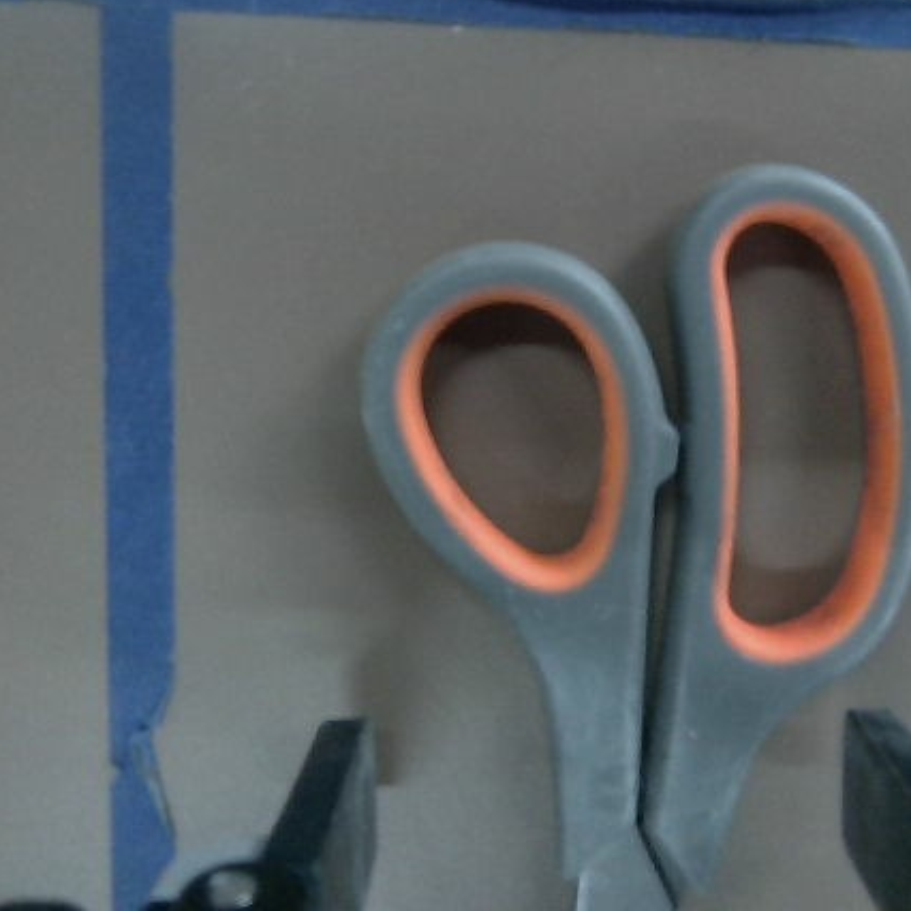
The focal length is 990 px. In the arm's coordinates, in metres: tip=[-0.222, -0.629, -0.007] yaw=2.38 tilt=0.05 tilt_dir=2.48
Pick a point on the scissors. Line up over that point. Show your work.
Scissors: at (642, 610)
Going straight down, the gripper lands at: (604, 758)
Offset right in the picture ≈ 0.004 m
Offset up in the picture ≈ 0.029 m
Picture right, in the arm's axes = (cos(yaw), sin(yaw)) = (cos(2.38), sin(2.38)) = (-0.724, 0.690)
Picture up, in the arm's axes = (-sin(yaw), cos(yaw)) = (-0.690, -0.724)
Move = offset right × picture right + offset up × picture up = 0.004 × (-0.724, 0.690) + 0.029 × (-0.690, -0.724) = (-0.023, -0.018) m
Target = tip + move = (-0.222, -0.629) + (-0.023, -0.018) = (-0.245, -0.647) m
Length of the move = √((-0.023)² + (-0.018)²) = 0.029 m
Lined up before moving (within 0.02 m)? 0.029 ≥ 0.02, so no
